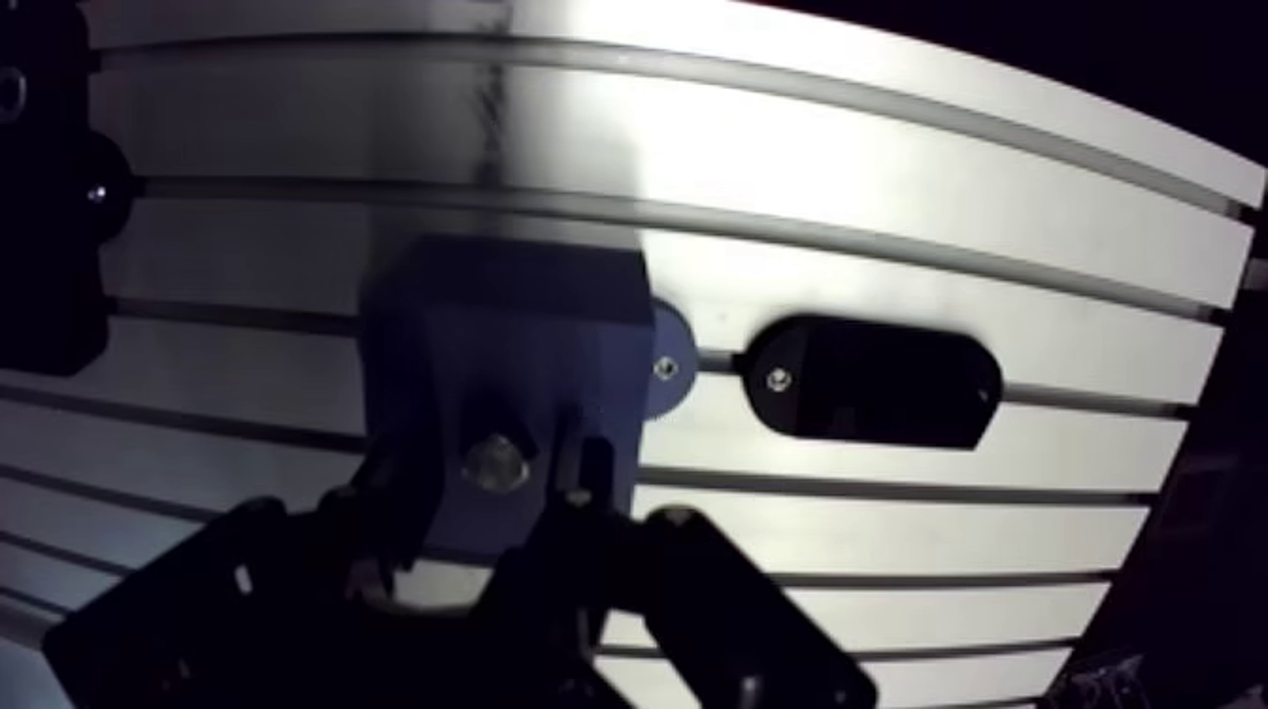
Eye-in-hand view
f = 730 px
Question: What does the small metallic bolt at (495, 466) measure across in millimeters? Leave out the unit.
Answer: 15

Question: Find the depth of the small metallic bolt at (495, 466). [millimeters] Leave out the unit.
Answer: 180

